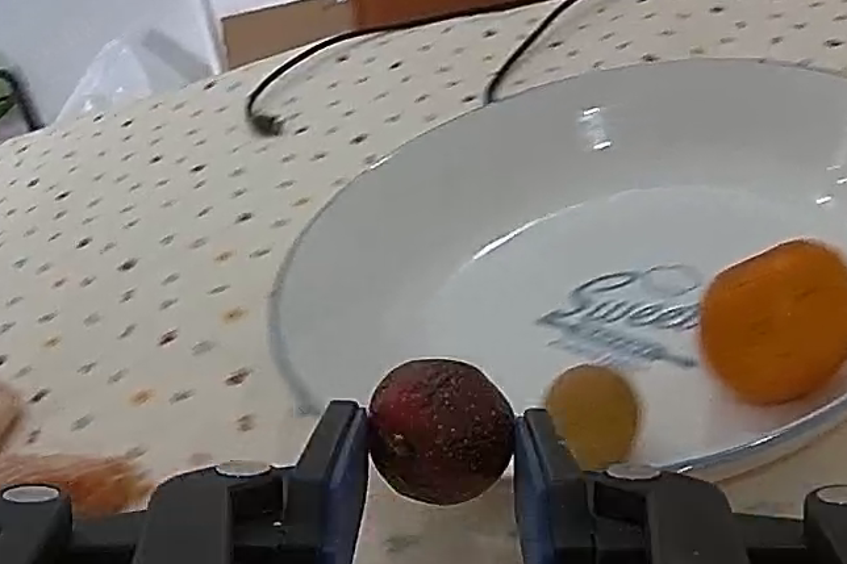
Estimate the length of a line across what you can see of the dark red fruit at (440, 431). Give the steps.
Physical span ~ 2.0 cm
Endpoints: (440, 359), (440, 504)
Apparent span = 504 - 359 = 145 px
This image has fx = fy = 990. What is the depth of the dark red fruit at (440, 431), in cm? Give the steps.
Distance = focal length * physical span / apparent span = 990 * 2.0 / 145 = 13.7 cm
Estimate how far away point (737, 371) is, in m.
0.235
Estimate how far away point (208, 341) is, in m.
0.352
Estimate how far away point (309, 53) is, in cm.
58.6
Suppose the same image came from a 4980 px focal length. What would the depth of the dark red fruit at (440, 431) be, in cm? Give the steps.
Distance = focal length * physical span / apparent span = 4980 * 2.0 / 145 = 68.7 cm
